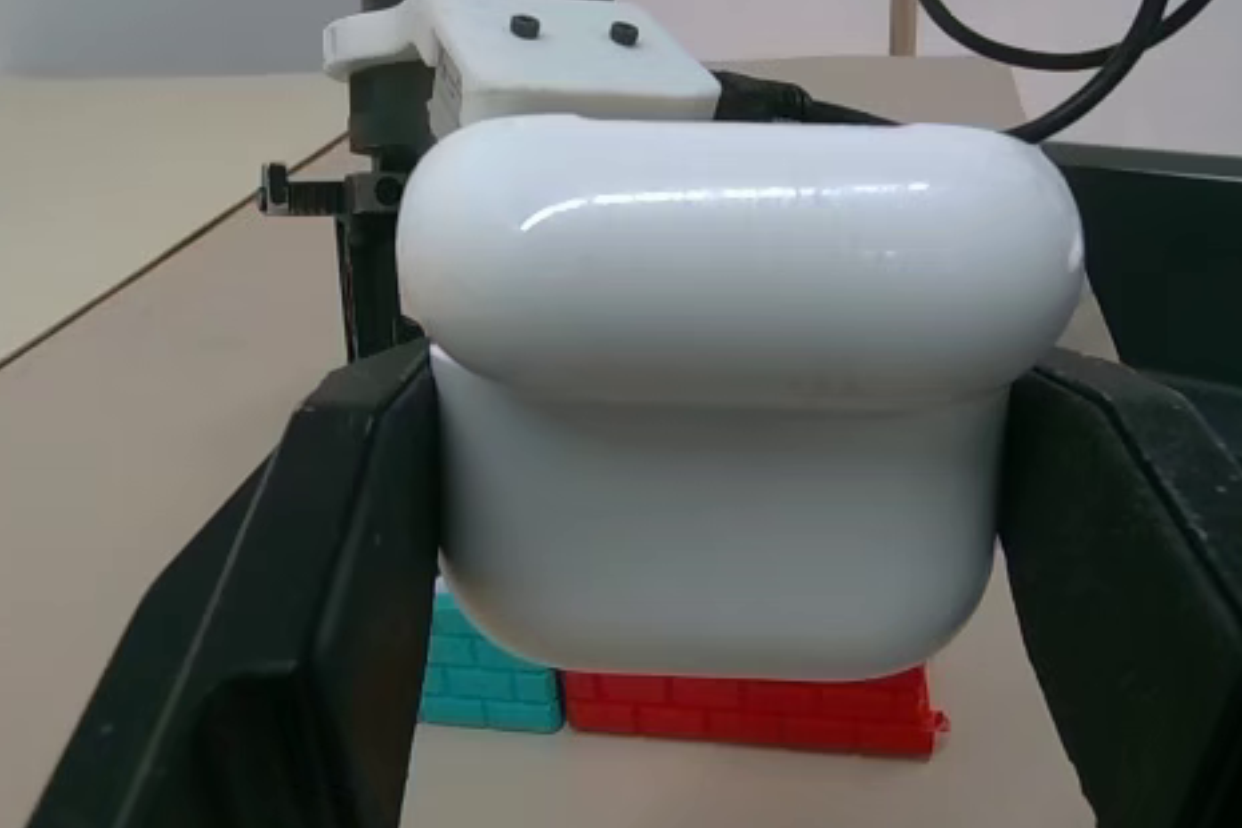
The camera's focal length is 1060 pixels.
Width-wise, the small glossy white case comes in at 0.048 m.
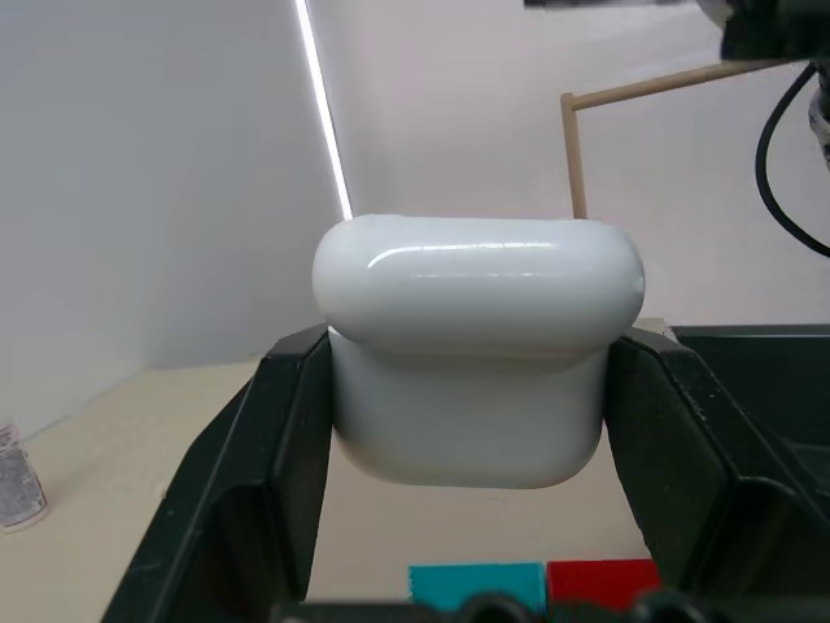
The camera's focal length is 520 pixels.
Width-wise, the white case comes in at 0.046 m.
